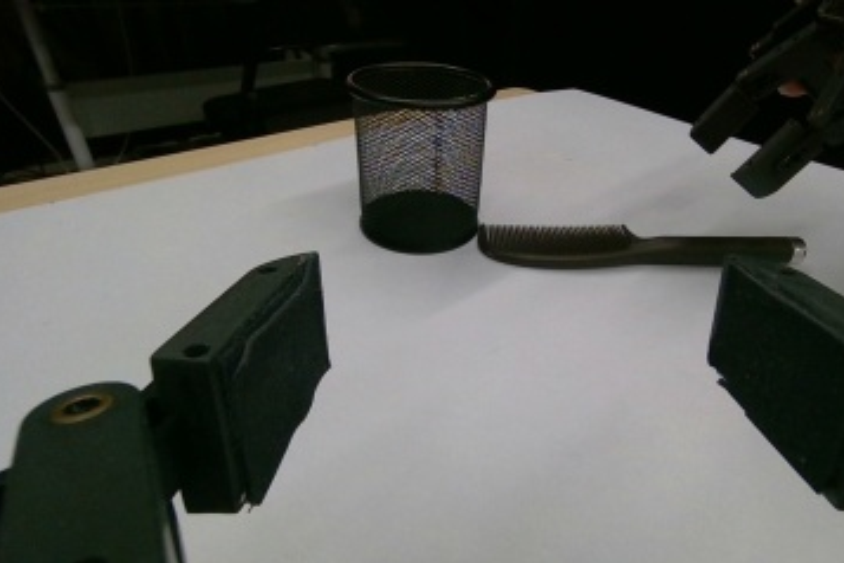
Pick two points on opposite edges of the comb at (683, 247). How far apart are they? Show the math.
Actual span ≈ 22.0 cm
Edges: (481, 247), (804, 247)
Apparent span = 804 - 481 = 323 px
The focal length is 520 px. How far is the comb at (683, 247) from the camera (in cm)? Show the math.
Distance = focal length * actual span / apparent span = 520 * 22.0 / 323 = 35.4 cm
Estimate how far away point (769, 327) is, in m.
0.088
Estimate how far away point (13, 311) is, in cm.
26.0
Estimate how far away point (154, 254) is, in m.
0.312
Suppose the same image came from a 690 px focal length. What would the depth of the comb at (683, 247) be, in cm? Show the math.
Distance = focal length * actual span / apparent span = 690 * 22.0 / 323 = 47.0 cm
